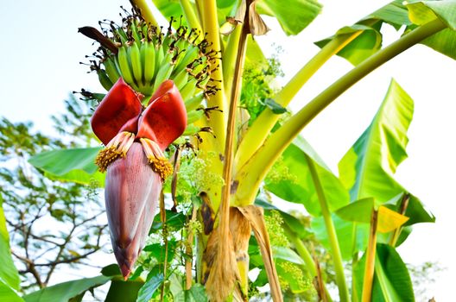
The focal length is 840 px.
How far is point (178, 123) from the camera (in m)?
1.694
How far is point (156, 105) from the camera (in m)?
1.667
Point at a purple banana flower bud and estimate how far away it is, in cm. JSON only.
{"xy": [130, 204], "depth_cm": 155.3}
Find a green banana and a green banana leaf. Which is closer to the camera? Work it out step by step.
Green banana: at (148, 61), depth ≈ 192.1 cm
Green banana leaf: at (376, 170), depth ≈ 361.7 cm
Depths: 192.1 < 361.7
Answer: green banana
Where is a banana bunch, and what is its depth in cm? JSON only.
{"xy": [155, 60], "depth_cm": 195.0}
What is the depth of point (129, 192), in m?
1.562
